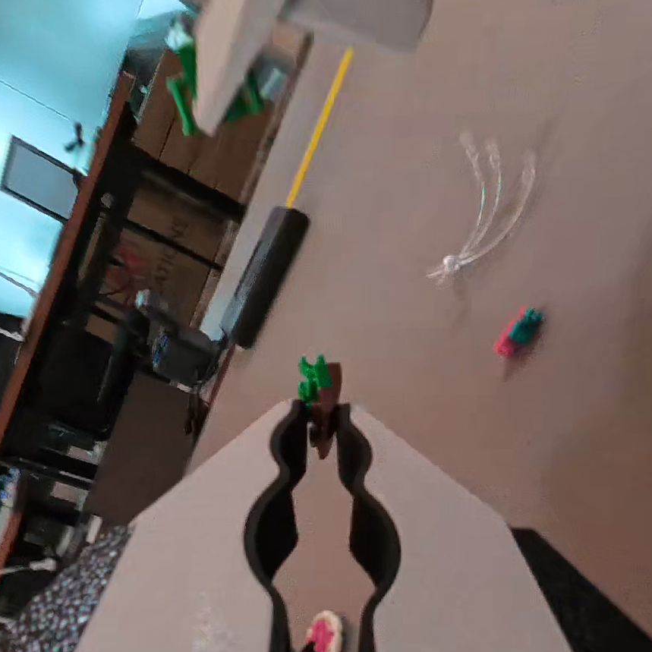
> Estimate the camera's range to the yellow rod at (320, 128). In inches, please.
Around 26.2 in
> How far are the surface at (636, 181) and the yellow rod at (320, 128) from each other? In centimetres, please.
Around 45.0 cm
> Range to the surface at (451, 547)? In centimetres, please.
Around 8.6 cm
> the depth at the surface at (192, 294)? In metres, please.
Around 4.215 m
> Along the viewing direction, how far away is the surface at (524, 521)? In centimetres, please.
Around 21.3 cm
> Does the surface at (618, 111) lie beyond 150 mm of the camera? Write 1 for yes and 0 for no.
1
